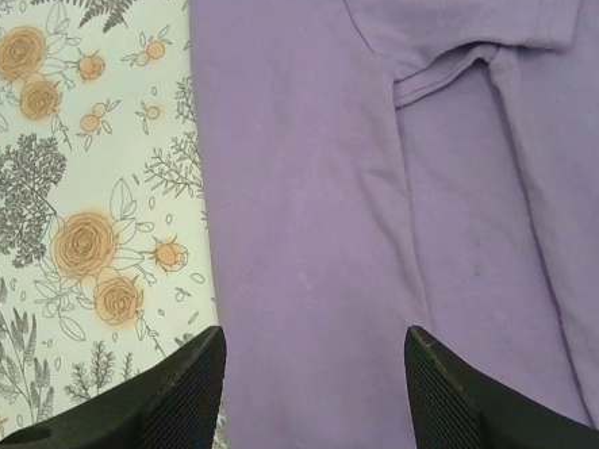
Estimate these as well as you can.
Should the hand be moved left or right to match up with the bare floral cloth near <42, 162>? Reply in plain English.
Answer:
To line up with the bare floral cloth near <42, 162>, the gripper must shift left.
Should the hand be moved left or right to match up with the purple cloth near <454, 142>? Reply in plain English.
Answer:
To line up with the purple cloth near <454, 142>, the gripper must shift right.
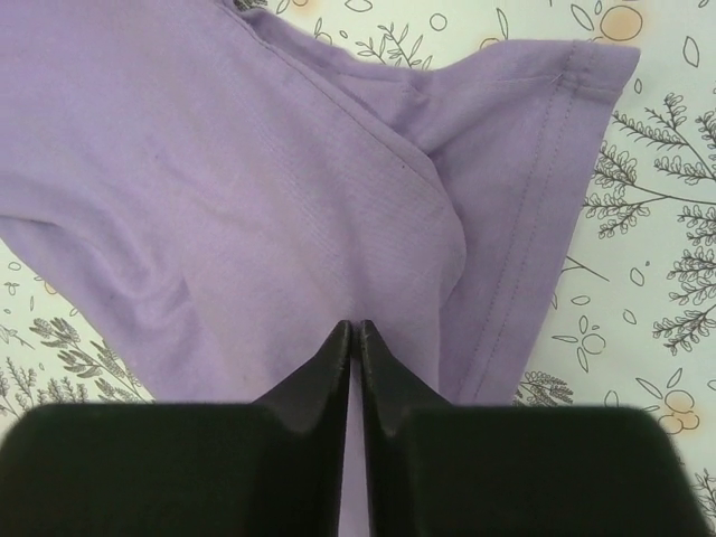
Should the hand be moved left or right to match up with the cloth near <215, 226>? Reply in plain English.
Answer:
To line up with the cloth near <215, 226>, the gripper must shift left.
